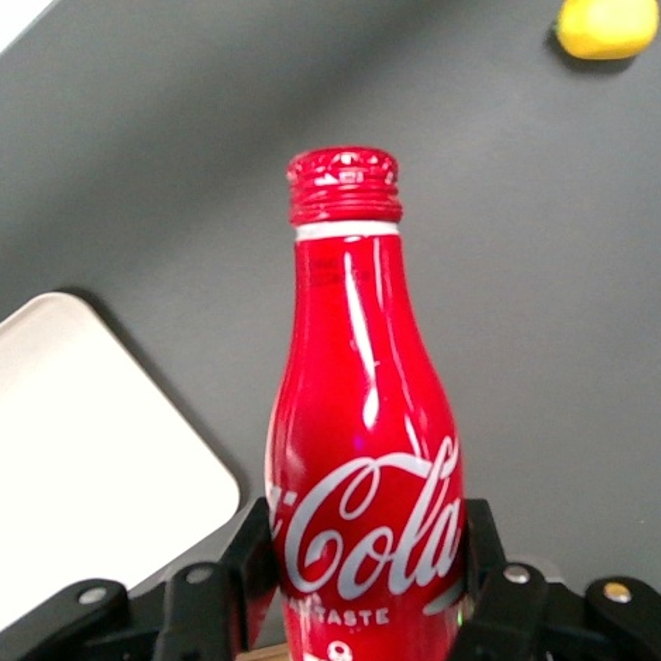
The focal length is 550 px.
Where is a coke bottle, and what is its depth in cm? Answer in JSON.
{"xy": [367, 465], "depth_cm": 12.4}
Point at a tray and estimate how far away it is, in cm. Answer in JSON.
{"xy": [55, 451], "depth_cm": 50.6}
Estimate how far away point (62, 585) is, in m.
0.53
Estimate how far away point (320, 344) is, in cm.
13.0
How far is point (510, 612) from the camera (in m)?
0.09
